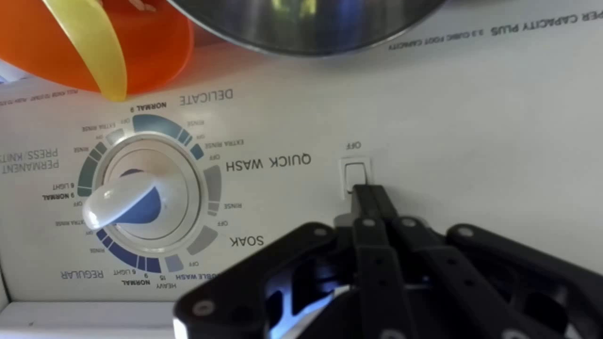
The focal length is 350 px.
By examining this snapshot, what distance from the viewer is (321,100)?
177 millimetres

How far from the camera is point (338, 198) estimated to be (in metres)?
0.178

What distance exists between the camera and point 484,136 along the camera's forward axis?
0.532 feet

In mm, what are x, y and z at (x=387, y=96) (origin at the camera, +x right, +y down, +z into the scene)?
(41, -37, 170)

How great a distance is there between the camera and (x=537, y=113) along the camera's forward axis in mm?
157

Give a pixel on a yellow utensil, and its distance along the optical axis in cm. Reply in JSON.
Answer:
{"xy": [93, 46], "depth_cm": 16.3}

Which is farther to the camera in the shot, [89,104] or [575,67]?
[89,104]

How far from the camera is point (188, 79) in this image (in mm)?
193

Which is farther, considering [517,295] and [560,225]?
[560,225]

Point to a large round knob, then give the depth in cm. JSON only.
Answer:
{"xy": [151, 193], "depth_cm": 17.8}

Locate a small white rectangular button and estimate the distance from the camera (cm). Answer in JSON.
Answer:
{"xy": [355, 174], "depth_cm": 17.5}

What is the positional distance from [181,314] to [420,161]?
128 millimetres

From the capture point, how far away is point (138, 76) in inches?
7.60

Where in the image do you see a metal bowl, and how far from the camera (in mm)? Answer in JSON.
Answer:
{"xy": [306, 23], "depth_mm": 144}

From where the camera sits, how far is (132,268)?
0.685 ft

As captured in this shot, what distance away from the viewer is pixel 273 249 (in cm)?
10.9

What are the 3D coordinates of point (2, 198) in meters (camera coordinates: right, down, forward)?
(-0.194, 0.018, 0.223)

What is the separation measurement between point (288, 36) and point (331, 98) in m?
0.041

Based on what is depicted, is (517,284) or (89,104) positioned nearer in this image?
(517,284)

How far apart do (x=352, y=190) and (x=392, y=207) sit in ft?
0.112

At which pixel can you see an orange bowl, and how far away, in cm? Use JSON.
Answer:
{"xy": [155, 60], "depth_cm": 19.3}

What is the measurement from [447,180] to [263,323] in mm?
117
